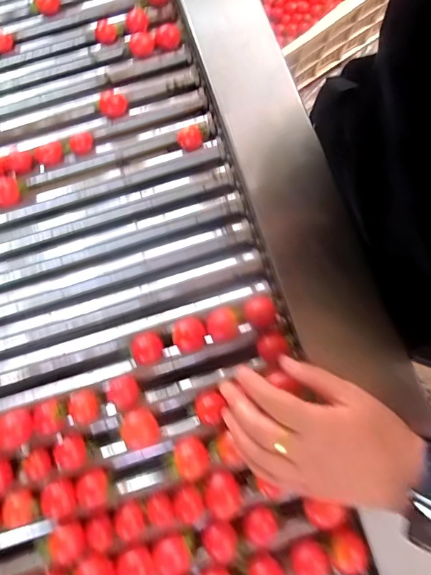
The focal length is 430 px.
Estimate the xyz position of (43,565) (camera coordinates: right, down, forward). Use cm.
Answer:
(-14.9, 21.6, 44.4)

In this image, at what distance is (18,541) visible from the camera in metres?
0.449

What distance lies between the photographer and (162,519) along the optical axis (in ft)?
1.448

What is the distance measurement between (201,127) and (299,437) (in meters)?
0.295

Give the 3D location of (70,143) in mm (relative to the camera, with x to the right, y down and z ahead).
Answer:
(-156, -157, 429)

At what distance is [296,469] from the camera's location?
0.369 meters

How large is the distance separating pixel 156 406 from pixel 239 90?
320mm

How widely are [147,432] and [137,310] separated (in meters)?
0.104

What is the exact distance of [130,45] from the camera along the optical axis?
1.395 feet

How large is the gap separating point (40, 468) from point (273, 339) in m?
0.234

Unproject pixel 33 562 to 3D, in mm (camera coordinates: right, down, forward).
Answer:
(-159, 216, 449)

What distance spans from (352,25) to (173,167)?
0.679m

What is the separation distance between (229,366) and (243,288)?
7.2 centimetres

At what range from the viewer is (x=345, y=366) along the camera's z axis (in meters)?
0.436

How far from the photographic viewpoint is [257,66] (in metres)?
0.419

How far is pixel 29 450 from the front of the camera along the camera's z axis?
1.474ft

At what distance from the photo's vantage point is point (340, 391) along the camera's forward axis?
0.374 m

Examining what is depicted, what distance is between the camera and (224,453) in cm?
43.9
